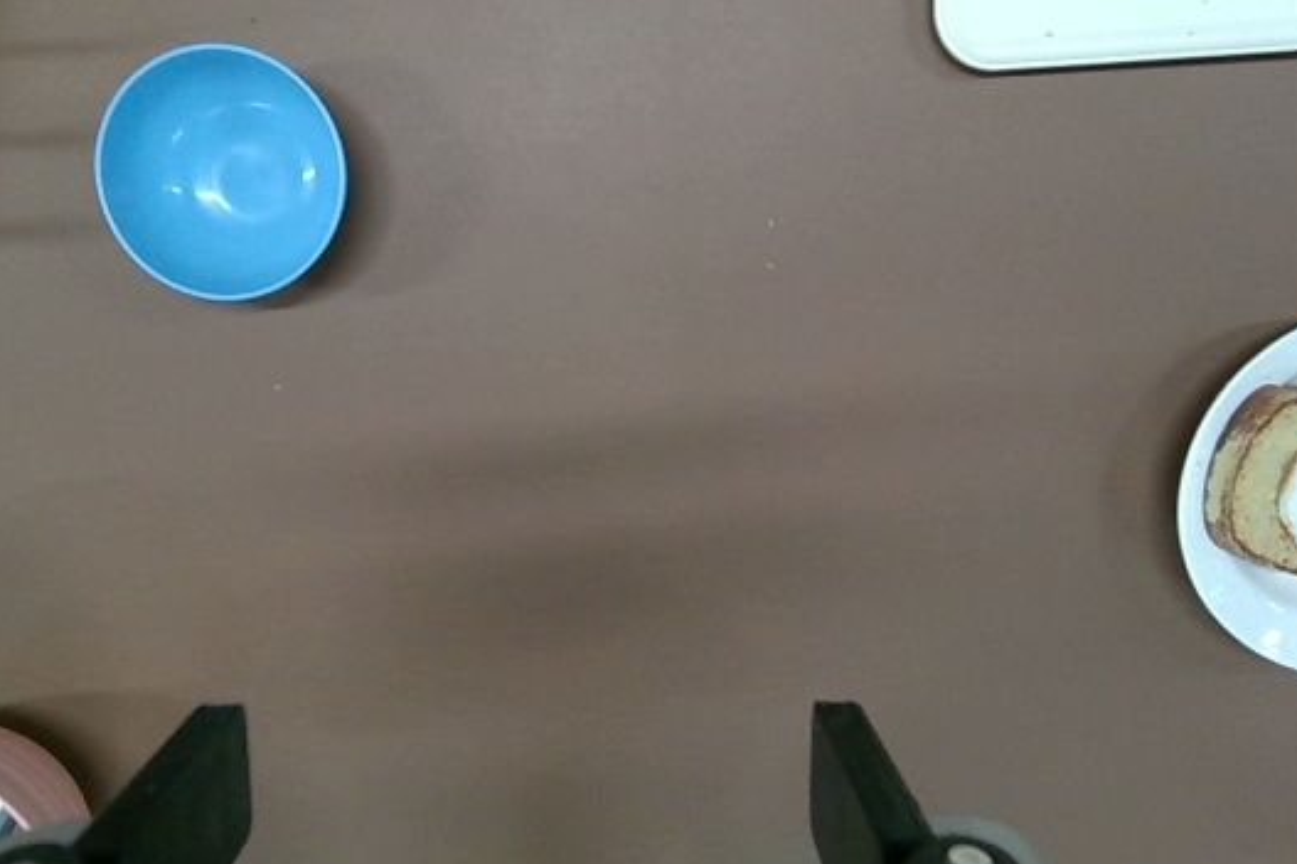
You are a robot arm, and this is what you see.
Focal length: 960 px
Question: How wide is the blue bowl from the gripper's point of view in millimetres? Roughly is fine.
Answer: 134 millimeters.

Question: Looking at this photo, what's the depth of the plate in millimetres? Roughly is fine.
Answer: 562 millimeters.

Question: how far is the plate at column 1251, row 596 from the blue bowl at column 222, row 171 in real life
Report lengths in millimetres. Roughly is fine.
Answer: 654 millimeters.

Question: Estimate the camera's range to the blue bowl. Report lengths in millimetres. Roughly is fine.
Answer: 547 millimeters.

